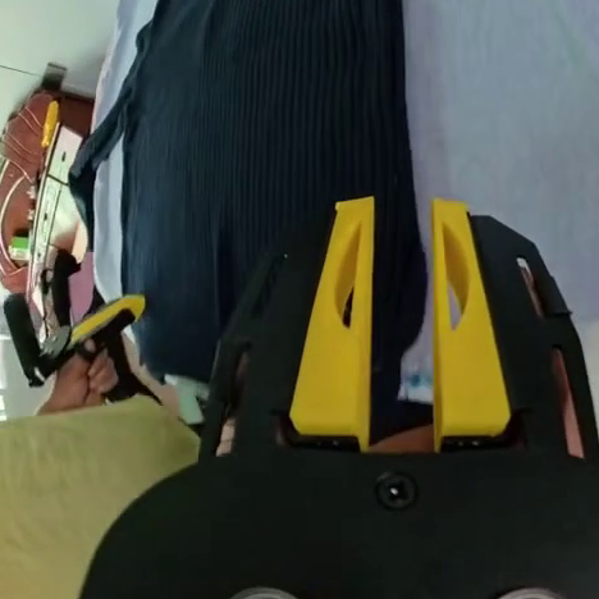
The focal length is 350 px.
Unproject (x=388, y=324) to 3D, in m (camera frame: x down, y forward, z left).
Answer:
(0.017, 0.229, -0.057)

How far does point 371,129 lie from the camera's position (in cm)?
21.9

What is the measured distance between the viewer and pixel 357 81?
0.224m

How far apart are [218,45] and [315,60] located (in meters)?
0.197

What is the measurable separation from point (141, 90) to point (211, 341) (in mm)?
487

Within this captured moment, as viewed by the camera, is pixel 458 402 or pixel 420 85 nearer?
pixel 458 402

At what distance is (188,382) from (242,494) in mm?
401

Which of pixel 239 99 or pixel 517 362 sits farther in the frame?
pixel 239 99

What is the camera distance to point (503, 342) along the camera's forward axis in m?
0.068

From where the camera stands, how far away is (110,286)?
27.15 inches

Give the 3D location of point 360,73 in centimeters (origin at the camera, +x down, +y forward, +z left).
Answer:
(-16.4, 22.3, -3.7)

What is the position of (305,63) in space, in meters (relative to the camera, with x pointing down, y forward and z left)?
(-0.199, 0.264, 0.005)

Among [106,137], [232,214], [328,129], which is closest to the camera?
[328,129]

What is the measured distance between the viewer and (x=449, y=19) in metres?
0.175

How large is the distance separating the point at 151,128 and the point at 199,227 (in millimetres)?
250

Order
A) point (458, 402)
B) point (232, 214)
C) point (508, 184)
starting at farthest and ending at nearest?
1. point (232, 214)
2. point (508, 184)
3. point (458, 402)

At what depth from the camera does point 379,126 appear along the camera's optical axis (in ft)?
0.701

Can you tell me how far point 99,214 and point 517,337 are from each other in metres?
0.854

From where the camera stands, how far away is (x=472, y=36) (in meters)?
0.166

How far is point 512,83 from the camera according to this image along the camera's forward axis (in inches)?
6.11

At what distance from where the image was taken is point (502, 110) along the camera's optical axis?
0.163 m

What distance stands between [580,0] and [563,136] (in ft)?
0.308

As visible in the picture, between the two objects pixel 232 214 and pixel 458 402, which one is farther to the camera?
pixel 232 214
